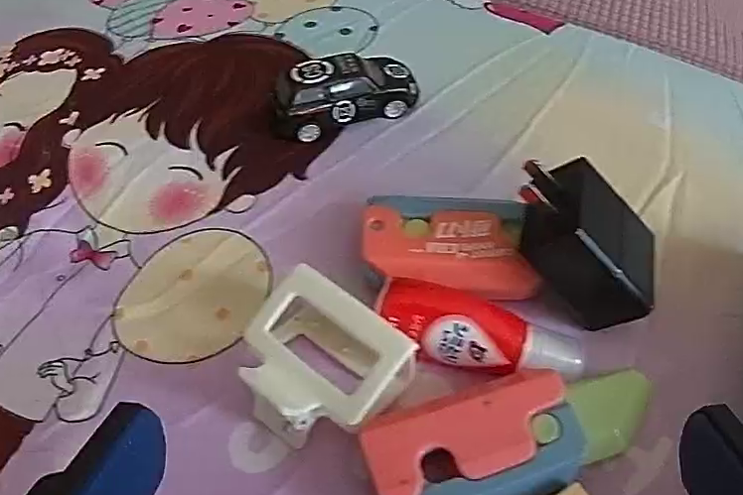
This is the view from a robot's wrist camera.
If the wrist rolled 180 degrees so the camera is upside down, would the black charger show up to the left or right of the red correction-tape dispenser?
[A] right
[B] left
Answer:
[B]
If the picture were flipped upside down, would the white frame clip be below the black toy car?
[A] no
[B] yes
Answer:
[A]
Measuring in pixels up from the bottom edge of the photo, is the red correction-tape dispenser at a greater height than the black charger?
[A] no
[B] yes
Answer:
[A]
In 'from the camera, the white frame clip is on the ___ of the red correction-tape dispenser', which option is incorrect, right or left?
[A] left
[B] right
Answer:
[B]
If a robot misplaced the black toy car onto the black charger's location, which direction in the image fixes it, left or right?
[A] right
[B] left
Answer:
[B]
